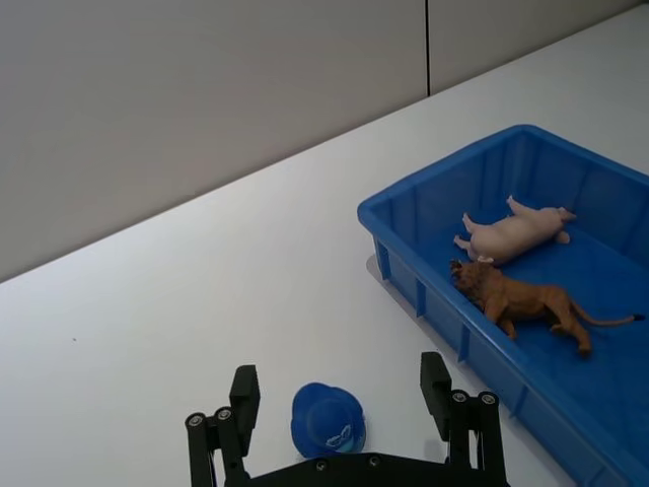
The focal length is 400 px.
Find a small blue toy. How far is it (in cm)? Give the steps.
Position in the image: (328, 425)
Edge pixels: (291, 423), (362, 414)
Apparent size = √((362 − 291)² + (423 − 414)²) = 72 px
True size ≈ 4.3 cm
Depth = focal length × true size / apparent size = 400 × 4.3 / 72 = 23.9 cm
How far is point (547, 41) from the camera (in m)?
0.612
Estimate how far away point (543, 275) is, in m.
0.307
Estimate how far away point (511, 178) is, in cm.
36.4
